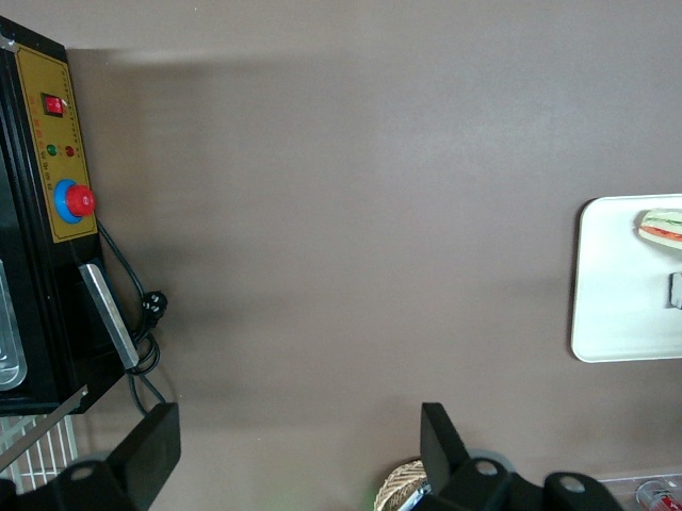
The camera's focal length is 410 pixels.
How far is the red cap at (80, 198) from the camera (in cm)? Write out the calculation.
True size: about 3.9 cm
Opposite edges: (80, 185), (80, 216)
Size in pixels = 216 - 185 = 31 px
Distance = focal length * true size / size in pixels = 410 * 3.9 / 31 = 51.6 cm
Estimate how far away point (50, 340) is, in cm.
47.4
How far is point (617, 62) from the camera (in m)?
0.566
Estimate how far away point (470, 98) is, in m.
0.571
